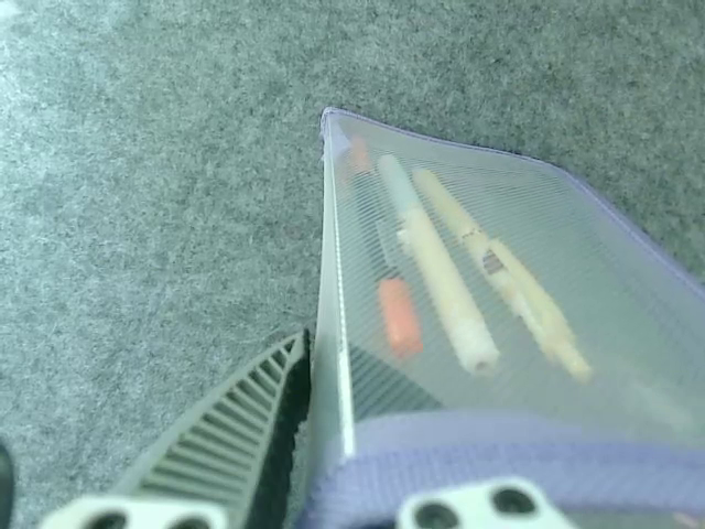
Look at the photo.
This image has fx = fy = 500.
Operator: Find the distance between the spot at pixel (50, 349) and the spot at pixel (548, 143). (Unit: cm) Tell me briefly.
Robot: Estimated: 26.0 cm.
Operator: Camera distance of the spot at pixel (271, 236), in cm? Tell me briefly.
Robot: Maybe 23.7 cm.
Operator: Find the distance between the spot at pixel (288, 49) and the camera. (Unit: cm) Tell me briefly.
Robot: It's roughly 21.7 cm from the lens.
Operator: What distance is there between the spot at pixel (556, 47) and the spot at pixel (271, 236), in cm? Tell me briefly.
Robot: Roughly 15.6 cm.
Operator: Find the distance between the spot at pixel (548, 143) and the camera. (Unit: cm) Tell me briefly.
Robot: Roughly 24.2 cm from the viewpoint.
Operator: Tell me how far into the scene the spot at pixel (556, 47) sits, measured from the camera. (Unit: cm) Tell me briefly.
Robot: I'd say 22.8 cm.
